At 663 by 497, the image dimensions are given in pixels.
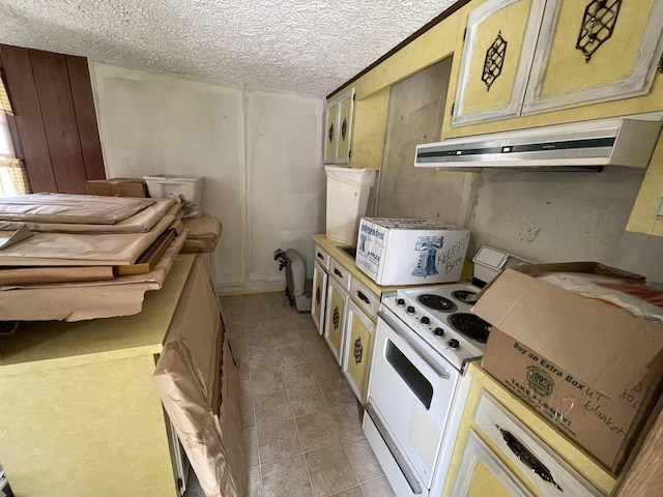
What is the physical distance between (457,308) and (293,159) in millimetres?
2397

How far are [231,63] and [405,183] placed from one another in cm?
172

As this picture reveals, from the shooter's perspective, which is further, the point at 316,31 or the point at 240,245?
the point at 240,245

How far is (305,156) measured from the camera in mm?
3012

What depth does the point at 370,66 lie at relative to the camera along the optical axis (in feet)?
6.64

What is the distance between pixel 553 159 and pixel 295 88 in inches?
102

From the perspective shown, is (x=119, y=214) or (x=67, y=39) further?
(x=67, y=39)

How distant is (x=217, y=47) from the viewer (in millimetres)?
1874

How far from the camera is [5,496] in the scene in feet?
2.91

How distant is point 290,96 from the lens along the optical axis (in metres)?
2.79

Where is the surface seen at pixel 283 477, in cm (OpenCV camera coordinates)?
(-24, 114, 130)

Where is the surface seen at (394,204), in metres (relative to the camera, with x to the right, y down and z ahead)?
(0.53, -0.37, 2.22)

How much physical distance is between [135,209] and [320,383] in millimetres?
1579

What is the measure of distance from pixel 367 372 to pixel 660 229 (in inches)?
52.4

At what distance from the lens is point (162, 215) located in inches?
50.2

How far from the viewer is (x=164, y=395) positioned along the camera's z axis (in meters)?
0.82

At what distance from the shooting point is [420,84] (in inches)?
73.5

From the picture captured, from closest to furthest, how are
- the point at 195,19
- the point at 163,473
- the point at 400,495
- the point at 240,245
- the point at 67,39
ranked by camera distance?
the point at 163,473, the point at 400,495, the point at 195,19, the point at 67,39, the point at 240,245

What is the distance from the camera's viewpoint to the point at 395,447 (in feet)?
3.94

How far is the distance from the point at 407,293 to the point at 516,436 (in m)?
0.68

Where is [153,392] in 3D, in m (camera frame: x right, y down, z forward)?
(-0.61, 0.49, 0.90)

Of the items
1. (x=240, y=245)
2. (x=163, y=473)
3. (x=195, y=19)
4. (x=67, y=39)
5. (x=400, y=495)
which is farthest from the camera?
(x=240, y=245)

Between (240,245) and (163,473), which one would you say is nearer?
(163,473)
